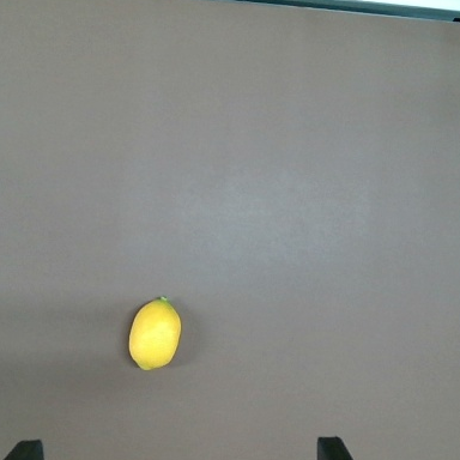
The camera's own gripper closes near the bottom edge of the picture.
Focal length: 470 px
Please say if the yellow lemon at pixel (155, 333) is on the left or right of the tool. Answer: left
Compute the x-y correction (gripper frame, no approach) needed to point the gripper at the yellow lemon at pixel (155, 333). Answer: left by 0.054 meters and down by 0.053 meters
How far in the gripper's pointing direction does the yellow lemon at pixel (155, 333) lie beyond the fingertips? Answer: 0.385 meters
